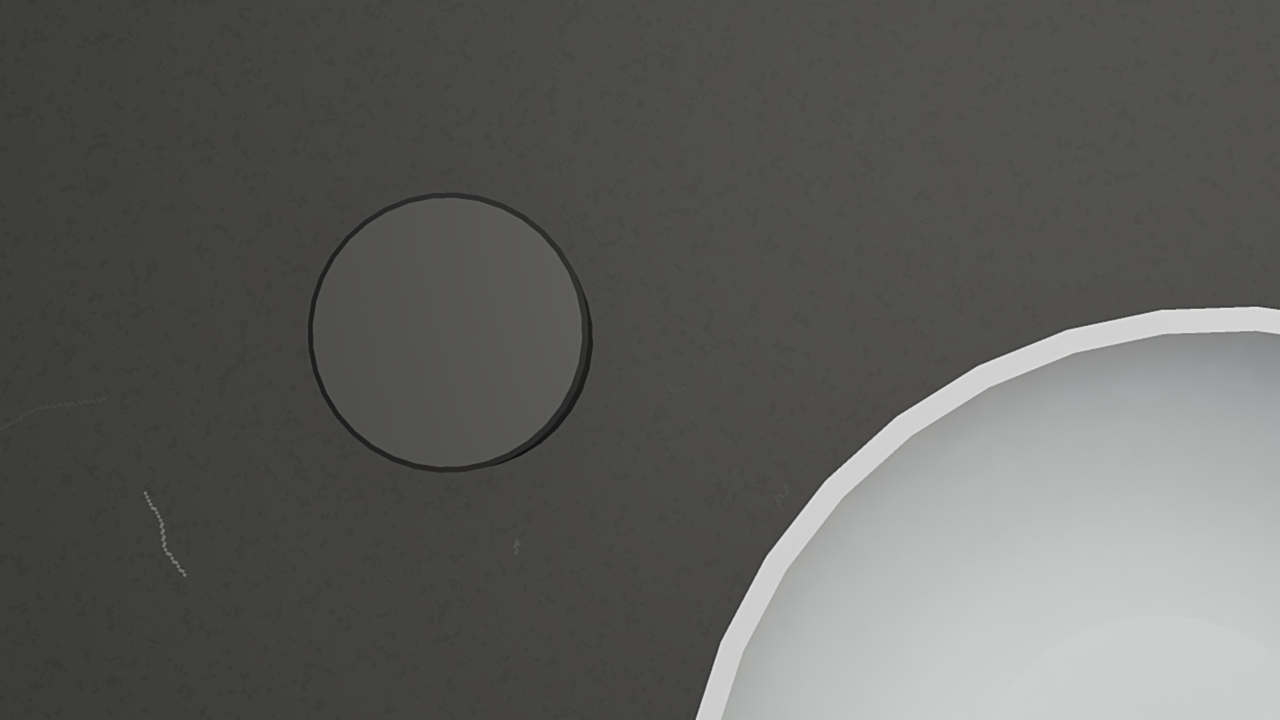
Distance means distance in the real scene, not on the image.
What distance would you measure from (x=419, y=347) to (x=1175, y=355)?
0.328 feet

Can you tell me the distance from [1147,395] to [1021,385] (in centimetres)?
2.3

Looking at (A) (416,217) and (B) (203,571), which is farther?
(B) (203,571)

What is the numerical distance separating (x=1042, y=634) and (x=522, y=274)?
92mm

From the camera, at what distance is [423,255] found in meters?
0.32

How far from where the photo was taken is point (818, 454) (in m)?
0.35

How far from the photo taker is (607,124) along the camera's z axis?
352 mm

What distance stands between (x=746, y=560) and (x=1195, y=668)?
0.07 meters

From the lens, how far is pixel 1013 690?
345 mm

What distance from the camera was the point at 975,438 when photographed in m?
0.32

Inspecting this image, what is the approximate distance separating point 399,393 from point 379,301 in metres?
0.01

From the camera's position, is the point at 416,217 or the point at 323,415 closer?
the point at 416,217

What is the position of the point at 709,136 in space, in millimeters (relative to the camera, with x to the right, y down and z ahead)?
(10, -33, 352)

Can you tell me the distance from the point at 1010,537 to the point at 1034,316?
34 mm

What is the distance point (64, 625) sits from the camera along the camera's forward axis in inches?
13.79

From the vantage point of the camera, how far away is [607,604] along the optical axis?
0.35 meters

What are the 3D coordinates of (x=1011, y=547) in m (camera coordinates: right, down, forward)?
(0.053, 0.027, 0.341)

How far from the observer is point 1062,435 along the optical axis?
0.33m

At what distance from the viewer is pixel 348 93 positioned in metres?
0.35

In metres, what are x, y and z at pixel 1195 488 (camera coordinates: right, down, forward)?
(0.078, 0.018, 0.339)
